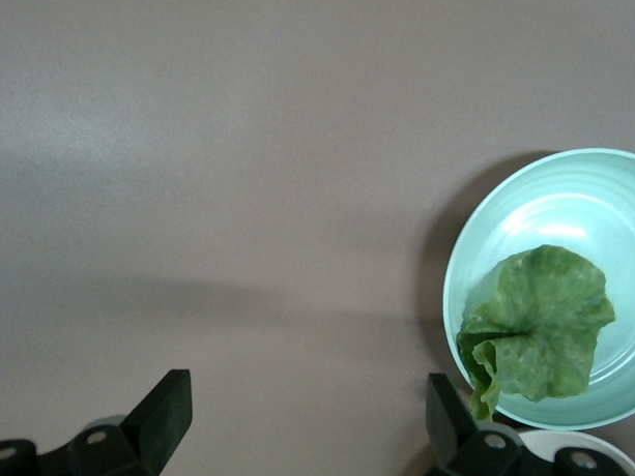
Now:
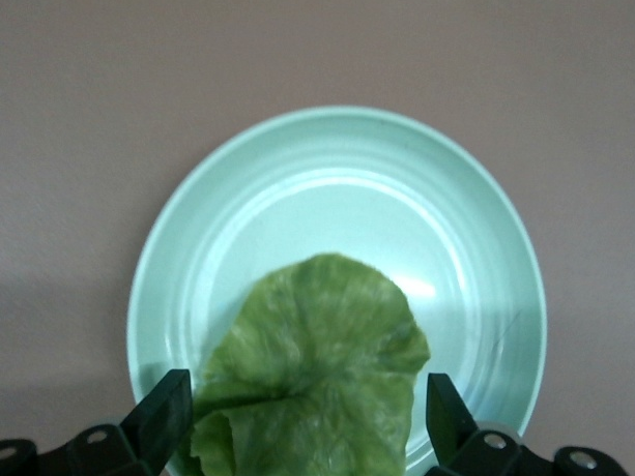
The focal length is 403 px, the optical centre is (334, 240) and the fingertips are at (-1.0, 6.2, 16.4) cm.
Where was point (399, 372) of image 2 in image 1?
[588, 326]
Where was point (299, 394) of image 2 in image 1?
[523, 333]
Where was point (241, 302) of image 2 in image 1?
[497, 276]
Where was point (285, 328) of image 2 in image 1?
[518, 292]
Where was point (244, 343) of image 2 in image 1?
[501, 302]
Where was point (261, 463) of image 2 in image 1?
[507, 371]
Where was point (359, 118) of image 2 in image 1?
[596, 153]
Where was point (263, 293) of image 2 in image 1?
[507, 270]
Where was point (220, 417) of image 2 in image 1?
[488, 344]
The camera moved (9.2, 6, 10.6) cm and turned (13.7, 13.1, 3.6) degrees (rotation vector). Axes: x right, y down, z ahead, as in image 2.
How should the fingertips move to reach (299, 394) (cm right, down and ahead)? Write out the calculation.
Same point in image 1: (523, 333)
Lens distortion: small
Without the rotation = (523, 333) rotated by (-13.7, -13.1, -3.6) degrees = (438, 421)
Parallax in x = 438 - 299 = 139 px
Pixels from centre = 438 - 334 = 104 px
Depth = (focal length * move right - pixels from centre * move ahead) / parallax = (403 * 9.2 - 104 * 10.6) / 139 = (3707.6 - 1102.4) / 139 = 2605.2 / 139 = 18.7 cm
Right of the camera = (x - centre x) * depth / focal length = (299 - 334) * 18.7 / 403 = -1.6 cm
Down from the camera = (y - centre y) * depth / focal length = (394 - 240) * 18.7 / 403 = 7.1 cm
From the fingertips = (right, down, depth) - fingertips = (-1.6, 7.1, 18.7) - (-1.0, 6.2, 16.4) = (-0.6, 0.9, 2.3) cm
Between the fingers? no
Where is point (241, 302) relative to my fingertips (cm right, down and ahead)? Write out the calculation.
Same point in image 1: (497, 276)
Lens distortion: small
Without the rotation = (497, 276) rotated by (-13.7, -13.1, -3.6) degrees = (407, 364)
Parallax in x = 407 - 241 = 166 px
Pixels from centre = 407 - 334 = 73 px
Depth = (focal length * move right - pixels from centre * move ahead) / parallax = (403 * 9.2 - 73 * 10.6) / 166 = (3707.6 - 773.8) / 166 = 2933.8 / 166 = 17.7 cm
Right of the camera = (x - centre x) * depth / focal length = (241 - 334) * 17.7 / 403 = -4.1 cm
Down from the camera = (y - centre y) * depth / focal length = (302 - 240) * 17.7 / 403 = 2.7 cm
From the fingertips = (right, down, depth) - fingertips = (-4.1, 2.7, 17.7) - (-1.0, 6.2, 16.4) = (-3.1, -3.5, 1.3) cm
Between the fingers? no
